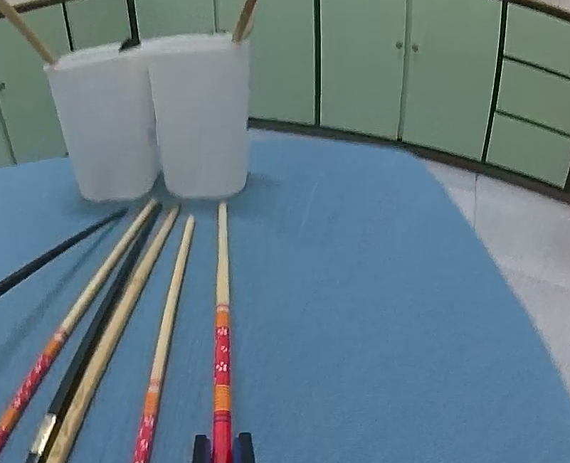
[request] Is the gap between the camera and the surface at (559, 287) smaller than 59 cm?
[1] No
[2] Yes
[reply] 1
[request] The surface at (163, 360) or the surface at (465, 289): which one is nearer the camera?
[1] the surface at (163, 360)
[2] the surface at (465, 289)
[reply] 1
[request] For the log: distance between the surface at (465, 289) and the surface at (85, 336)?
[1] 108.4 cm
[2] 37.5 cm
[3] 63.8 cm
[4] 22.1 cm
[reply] 4
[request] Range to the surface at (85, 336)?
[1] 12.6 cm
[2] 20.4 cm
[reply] 2
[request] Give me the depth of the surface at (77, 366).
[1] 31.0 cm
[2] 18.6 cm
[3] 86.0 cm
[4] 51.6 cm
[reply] 2
